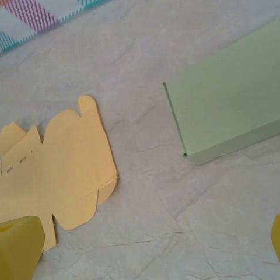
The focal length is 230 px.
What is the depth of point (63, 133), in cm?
42.3
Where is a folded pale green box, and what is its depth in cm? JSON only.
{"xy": [249, 93], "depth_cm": 22.9}
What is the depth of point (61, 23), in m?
0.548
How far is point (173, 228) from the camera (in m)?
0.274
